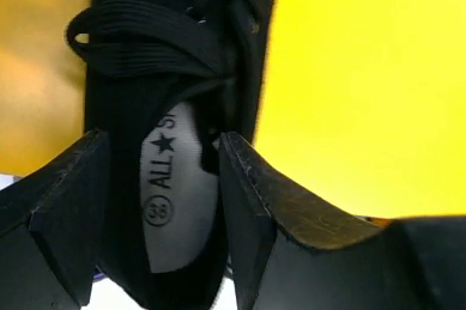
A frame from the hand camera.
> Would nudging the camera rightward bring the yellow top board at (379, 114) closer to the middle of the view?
Yes
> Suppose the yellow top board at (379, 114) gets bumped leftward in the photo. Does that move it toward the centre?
Yes
